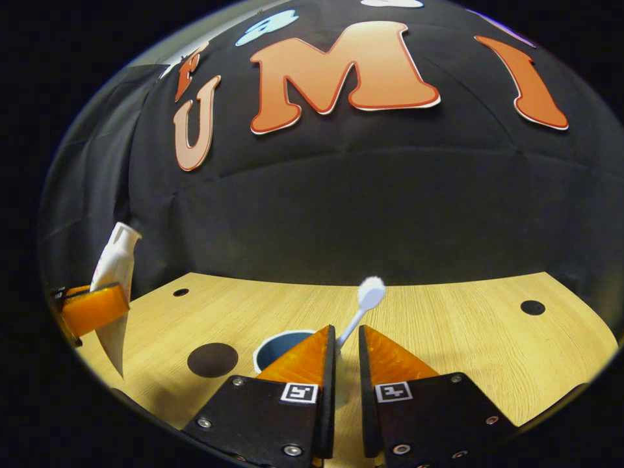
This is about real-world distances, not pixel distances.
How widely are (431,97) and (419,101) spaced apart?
24mm

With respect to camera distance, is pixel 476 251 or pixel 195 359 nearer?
pixel 195 359

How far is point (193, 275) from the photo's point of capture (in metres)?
0.67

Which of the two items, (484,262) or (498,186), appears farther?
(484,262)

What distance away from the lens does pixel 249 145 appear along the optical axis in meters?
0.41

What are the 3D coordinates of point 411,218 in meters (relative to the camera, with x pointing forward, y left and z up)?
(0.343, -0.179, 0.033)

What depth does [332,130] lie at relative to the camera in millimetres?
332

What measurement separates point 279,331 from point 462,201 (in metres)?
0.42

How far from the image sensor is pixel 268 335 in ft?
1.04

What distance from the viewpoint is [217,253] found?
1.974ft

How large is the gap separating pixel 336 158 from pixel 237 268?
44.6cm

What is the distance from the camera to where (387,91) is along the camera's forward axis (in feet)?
0.85

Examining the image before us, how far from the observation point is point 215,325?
0.35 m

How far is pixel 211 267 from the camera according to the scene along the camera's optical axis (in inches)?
25.57

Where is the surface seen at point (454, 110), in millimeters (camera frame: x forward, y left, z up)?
(228, -226, 243)

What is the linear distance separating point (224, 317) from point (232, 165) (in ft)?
1.27

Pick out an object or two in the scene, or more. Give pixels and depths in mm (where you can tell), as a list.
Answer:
- dark round coaster (212,359): 245 mm
- toothbrush (365,305)
- cup (276,348)

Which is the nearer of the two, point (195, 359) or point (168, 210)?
point (195, 359)
